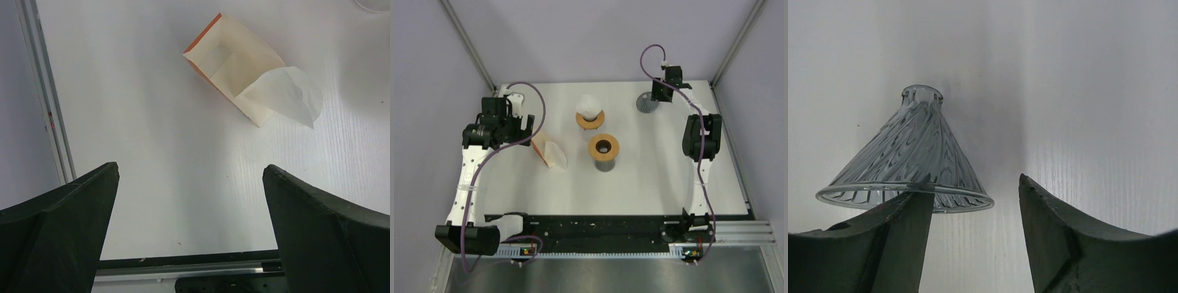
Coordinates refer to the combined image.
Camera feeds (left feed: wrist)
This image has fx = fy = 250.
**How much reach is still needed along the approach axis to get level with the white paper coffee filter at pixel (287, 95) in mm? Tell me briefly.**
138 millimetres forward.

**Is my end effector aligned on the white paper coffee filter at pixel (287, 95) inside 50 millimetres?**
no

